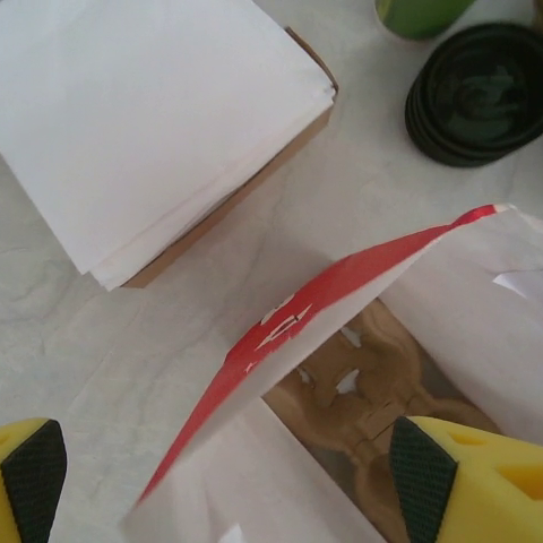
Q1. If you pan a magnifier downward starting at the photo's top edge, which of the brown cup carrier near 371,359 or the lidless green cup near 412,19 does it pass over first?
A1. The lidless green cup.

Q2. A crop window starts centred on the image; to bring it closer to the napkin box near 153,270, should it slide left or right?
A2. Left.

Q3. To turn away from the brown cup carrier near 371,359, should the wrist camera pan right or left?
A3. Left.

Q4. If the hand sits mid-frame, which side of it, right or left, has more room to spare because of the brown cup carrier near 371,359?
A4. Left.

